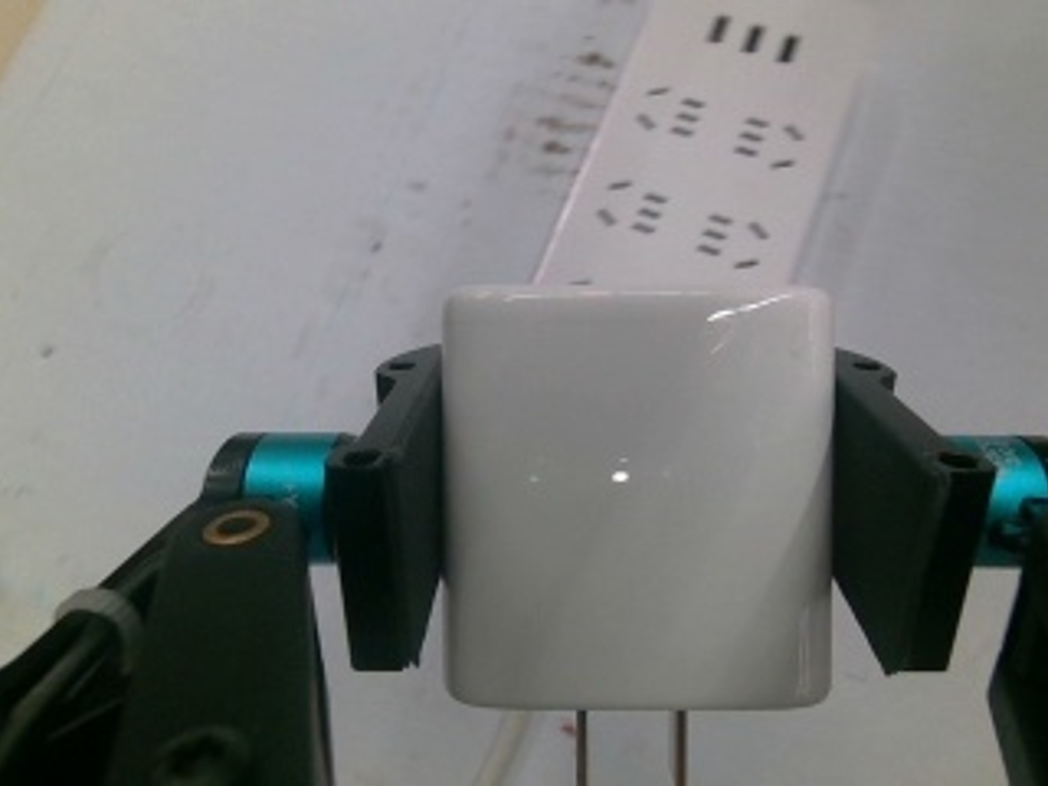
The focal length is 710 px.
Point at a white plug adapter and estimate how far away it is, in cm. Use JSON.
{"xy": [640, 492], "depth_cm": 8.8}
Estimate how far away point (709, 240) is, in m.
0.257
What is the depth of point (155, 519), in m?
0.281
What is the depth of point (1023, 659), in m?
0.071
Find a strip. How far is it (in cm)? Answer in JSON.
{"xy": [722, 149], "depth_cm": 26.5}
